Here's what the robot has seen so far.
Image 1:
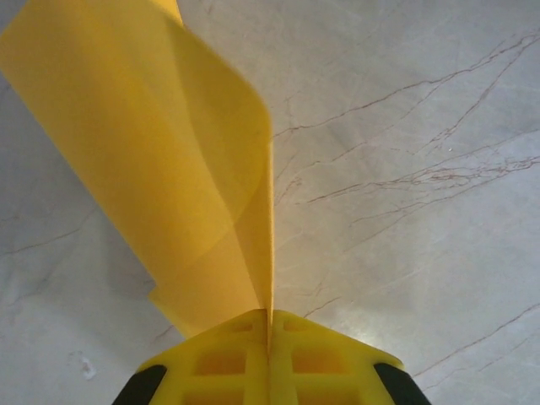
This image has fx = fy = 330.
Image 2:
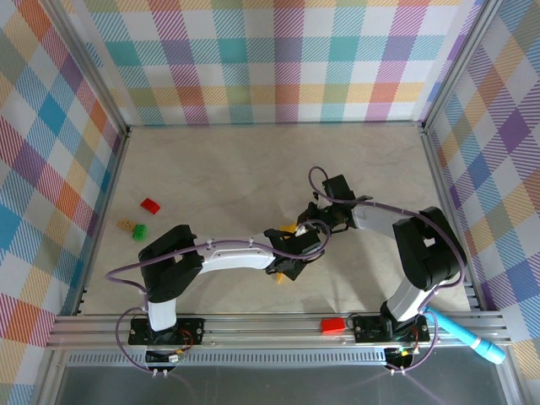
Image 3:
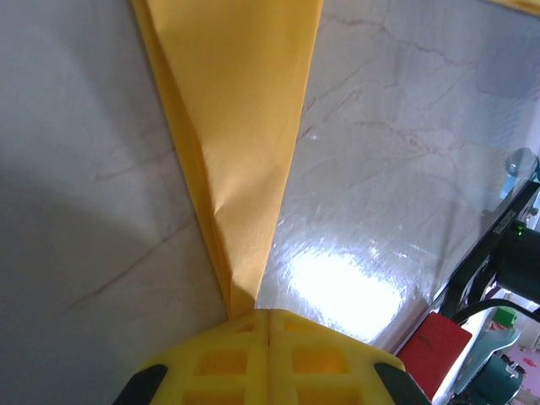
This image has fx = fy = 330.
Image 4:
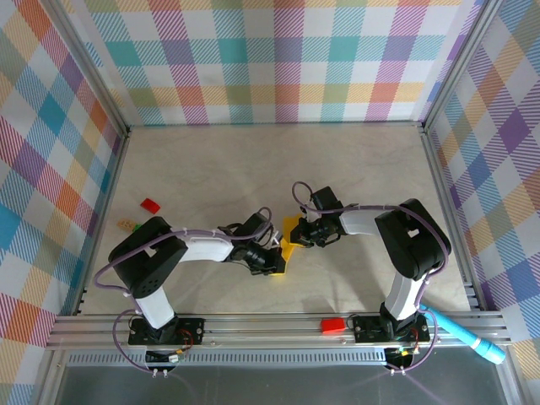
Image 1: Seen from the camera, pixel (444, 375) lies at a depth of 4 inches.
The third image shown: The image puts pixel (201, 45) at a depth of 2 inches.
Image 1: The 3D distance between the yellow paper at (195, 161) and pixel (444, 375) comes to 4 inches.
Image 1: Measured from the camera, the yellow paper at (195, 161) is 4 inches away.
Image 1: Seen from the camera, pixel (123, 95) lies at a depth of 4 inches.
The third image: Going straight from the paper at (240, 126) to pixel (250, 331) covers 2 inches.
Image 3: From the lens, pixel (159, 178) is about 2 inches away.
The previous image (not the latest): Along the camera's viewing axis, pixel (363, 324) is 6 inches out.
